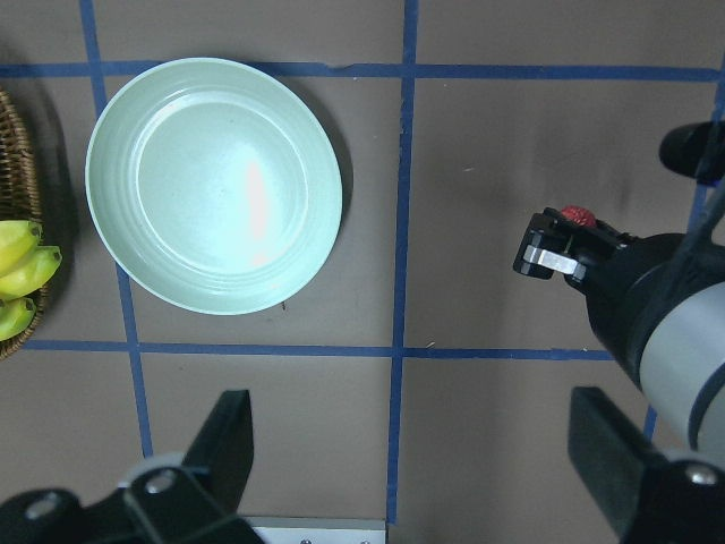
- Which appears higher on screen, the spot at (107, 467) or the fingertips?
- In the photo, the fingertips appear higher than the spot at (107, 467).
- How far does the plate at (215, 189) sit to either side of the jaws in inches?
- 6 in left to line up with the plate.
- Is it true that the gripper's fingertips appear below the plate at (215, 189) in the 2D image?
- Yes.
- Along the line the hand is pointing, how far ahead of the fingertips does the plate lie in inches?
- It's 11 in.
